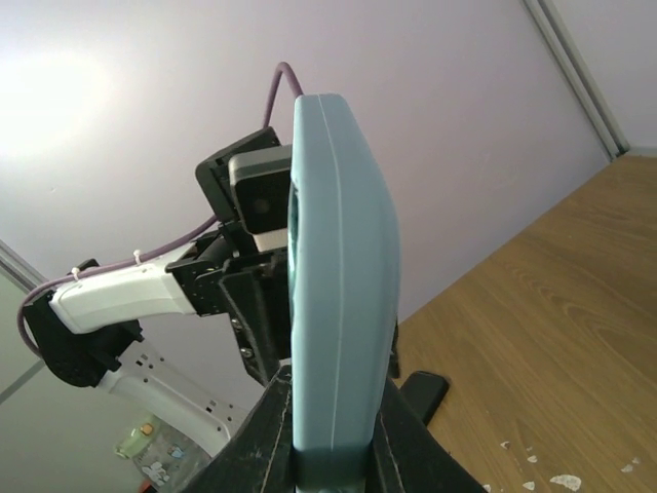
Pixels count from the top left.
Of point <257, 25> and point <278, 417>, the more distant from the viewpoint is point <257, 25>.
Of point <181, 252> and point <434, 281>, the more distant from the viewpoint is point <434, 281>.
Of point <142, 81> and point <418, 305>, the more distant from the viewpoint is point <418, 305>.
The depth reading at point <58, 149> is 68.7 cm.
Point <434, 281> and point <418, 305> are 6.0 cm apart.
